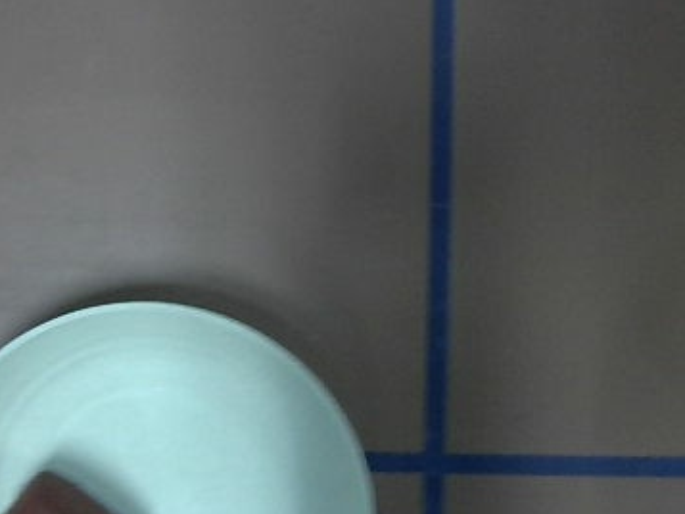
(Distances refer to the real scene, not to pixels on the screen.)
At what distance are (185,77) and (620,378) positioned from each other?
247mm

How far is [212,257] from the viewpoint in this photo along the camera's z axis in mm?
407

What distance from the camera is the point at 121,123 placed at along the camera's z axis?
0.397 m

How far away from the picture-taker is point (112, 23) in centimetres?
39.2

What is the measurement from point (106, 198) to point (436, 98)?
15.8 cm

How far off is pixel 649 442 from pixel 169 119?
0.272 metres

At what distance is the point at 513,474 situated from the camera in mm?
430

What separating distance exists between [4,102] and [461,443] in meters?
0.264

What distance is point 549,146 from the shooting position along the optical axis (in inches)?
16.24

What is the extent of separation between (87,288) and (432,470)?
183mm

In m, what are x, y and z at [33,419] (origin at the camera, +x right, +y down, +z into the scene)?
(-0.142, 0.075, 0.405)

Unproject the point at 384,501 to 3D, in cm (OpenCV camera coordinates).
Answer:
(2.0, 11.6, 42.6)

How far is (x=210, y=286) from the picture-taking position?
409 mm

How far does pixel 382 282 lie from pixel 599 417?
4.79 inches

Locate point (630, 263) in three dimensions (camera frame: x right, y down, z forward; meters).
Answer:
(0.134, 0.003, 0.422)

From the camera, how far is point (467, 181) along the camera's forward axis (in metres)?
0.412

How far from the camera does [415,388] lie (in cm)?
42.1

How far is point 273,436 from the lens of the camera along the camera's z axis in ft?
1.356
